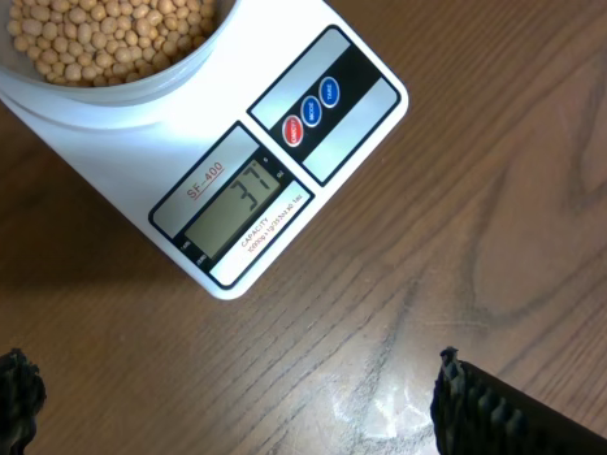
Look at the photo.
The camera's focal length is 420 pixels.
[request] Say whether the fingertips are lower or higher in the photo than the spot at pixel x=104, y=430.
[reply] Higher.
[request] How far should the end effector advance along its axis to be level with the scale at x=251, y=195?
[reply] 13.1 cm.
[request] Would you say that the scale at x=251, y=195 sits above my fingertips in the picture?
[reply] Yes.
